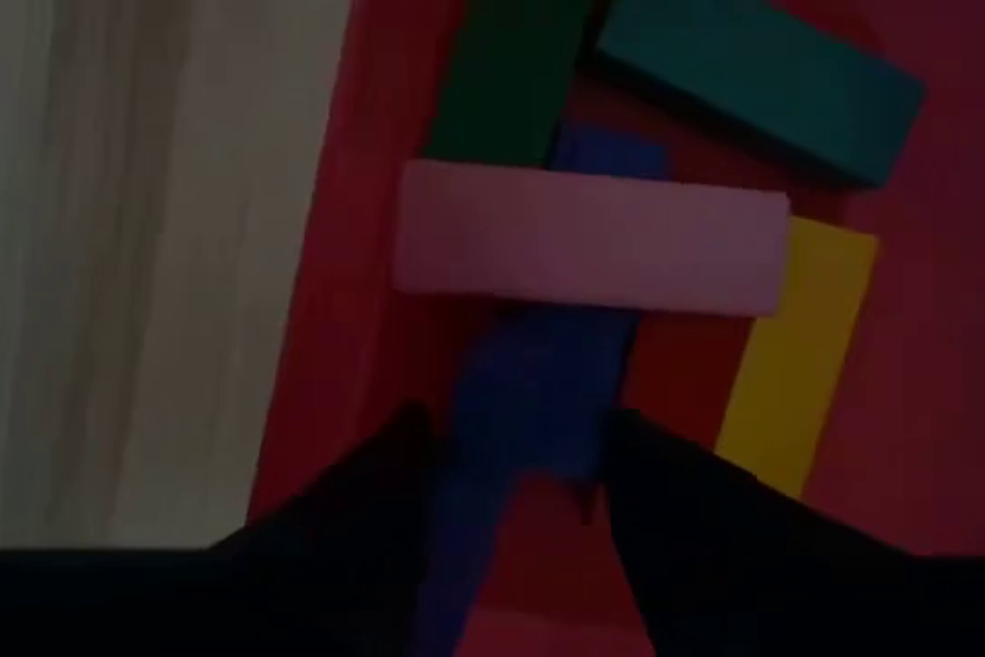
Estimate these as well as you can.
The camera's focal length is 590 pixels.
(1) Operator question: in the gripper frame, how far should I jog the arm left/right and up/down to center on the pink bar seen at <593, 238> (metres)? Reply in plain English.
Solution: The in-plane displacement from the gripper axis to the pink bar seen at <593, 238> amounts to 0.012 m right and 0.035 m up.
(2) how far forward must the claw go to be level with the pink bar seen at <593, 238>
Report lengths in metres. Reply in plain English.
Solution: The fingertips would come level with the pink bar seen at <593, 238> after a forward move of 0.010 m.
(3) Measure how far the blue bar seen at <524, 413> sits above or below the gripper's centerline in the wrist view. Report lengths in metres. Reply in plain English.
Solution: The gripper's vertical error to the blue bar seen at <524, 413>, expressed in its own frame, is 0.004 m up.
